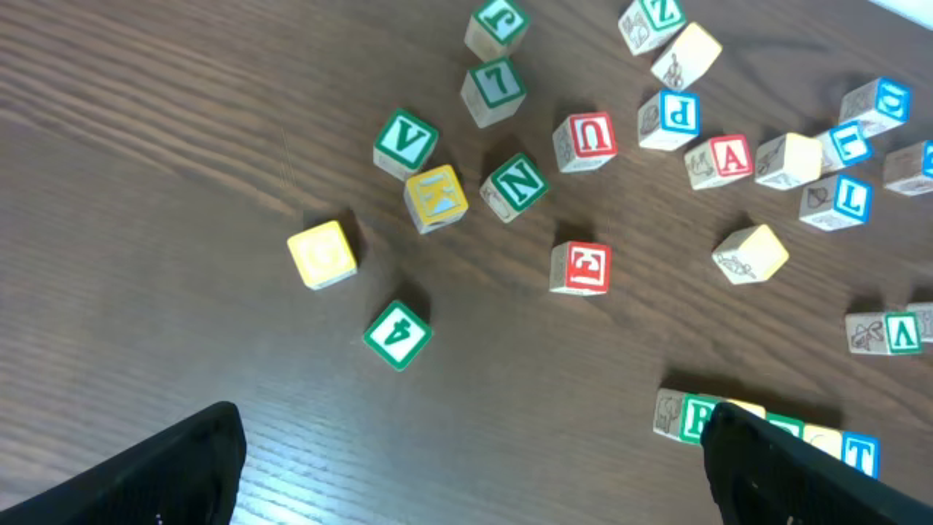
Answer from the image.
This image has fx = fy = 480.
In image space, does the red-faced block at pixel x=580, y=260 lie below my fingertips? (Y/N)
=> N
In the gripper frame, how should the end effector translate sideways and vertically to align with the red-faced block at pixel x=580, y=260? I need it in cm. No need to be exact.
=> right by 7 cm; down by 6 cm
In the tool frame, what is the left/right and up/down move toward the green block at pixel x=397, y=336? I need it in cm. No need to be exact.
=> left by 4 cm; down by 8 cm
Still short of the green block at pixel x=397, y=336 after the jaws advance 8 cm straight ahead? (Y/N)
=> Y
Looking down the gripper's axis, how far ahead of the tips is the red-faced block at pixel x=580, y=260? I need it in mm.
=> about 198 mm
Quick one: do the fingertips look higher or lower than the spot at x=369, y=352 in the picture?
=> lower
